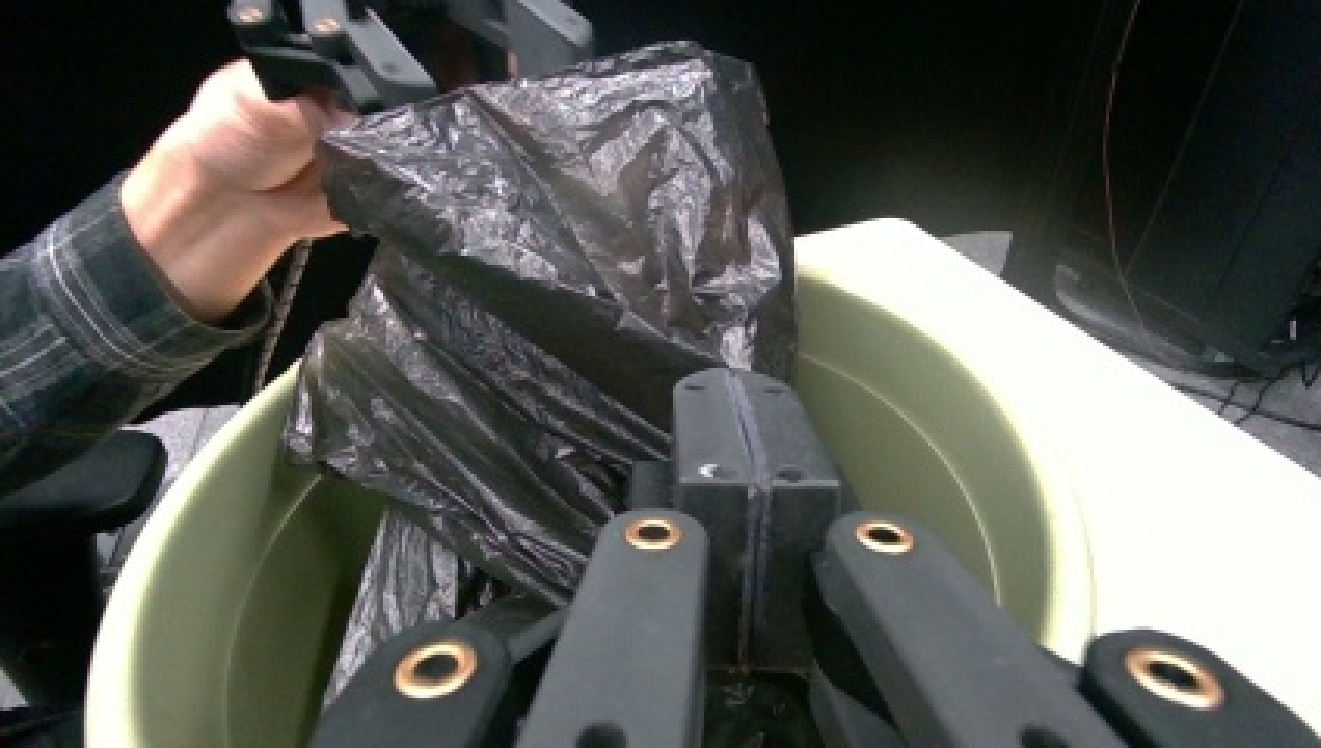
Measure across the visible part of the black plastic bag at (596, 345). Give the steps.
Physical size ≈ 13.0 cm
Edges: (290, 416), (794, 300)
Size in pixels = √((794 - 290)² + (416 - 300)²) = 517 px
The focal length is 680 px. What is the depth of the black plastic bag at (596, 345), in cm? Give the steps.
Depth = focal length · physical size / size in pixels = 680 · 13.0 / 517 = 17.1 cm
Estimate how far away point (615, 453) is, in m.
0.155
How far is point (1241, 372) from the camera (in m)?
1.449
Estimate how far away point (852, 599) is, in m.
0.066
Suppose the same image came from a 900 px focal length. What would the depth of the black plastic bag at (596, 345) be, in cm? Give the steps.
Depth = focal length · physical size / size in pixels = 900 · 13.0 / 517 = 22.6 cm
